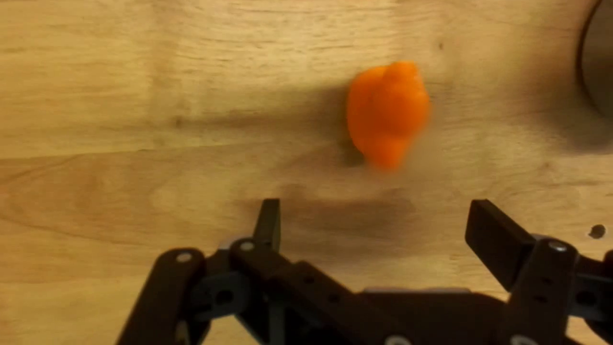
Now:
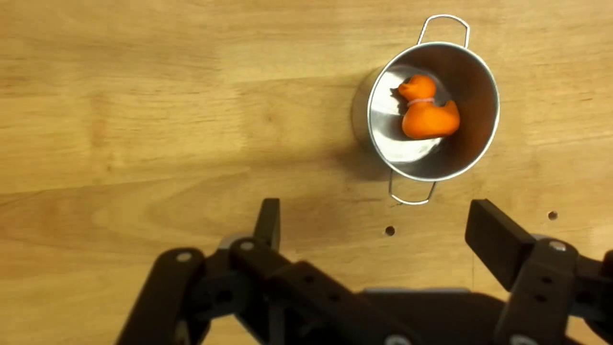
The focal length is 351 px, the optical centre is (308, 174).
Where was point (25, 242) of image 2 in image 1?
[54, 231]
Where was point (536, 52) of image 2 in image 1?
out of view
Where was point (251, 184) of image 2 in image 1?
hidden
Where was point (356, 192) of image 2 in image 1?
[558, 171]
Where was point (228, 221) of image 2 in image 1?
[355, 210]
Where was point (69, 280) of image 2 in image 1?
[118, 287]
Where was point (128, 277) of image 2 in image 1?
hidden
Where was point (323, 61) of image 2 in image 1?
out of view
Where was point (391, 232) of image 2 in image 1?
[600, 234]
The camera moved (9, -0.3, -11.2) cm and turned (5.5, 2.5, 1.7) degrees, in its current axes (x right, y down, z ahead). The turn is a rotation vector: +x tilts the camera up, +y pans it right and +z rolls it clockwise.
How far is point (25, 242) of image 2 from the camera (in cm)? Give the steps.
In image 1: (54, 231)
Lens distortion: small
With the camera's turn undone = (54, 231) rotated by (-5.5, -2.5, -1.7) degrees = (26, 277)
Disparity in y = 277 − 242 = 35 px
Pixels from centre = 277 − 174 = 103 px
Depth = (focal length × move down − pixels from centre × move ahead) ÷ disparity = (351 × (-0.3) − 103 × (-11.2)) ÷ 35 = (-105.3 − (-1153.6)) ÷ 35 = 1048.3 ÷ 35 = 30.0 cm
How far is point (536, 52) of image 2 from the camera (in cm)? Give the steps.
In image 1: out of view, so can't triangulate
Depth ≈ 30.8 cm
